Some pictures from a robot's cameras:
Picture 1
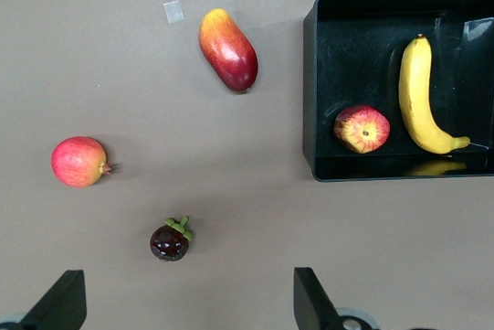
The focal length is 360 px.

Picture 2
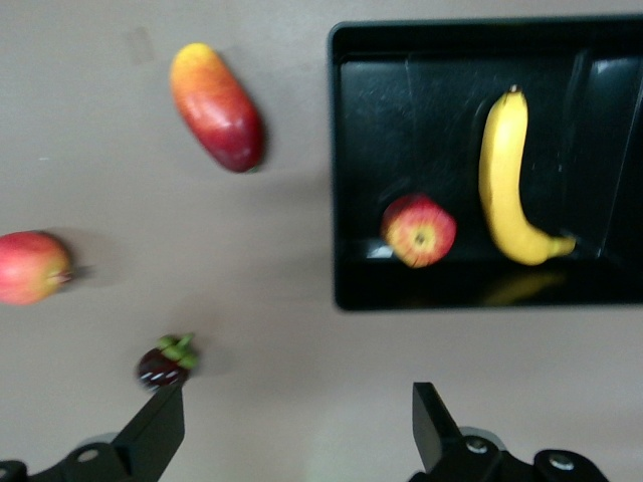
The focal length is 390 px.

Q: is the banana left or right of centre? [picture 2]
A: right
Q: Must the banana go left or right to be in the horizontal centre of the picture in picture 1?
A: left
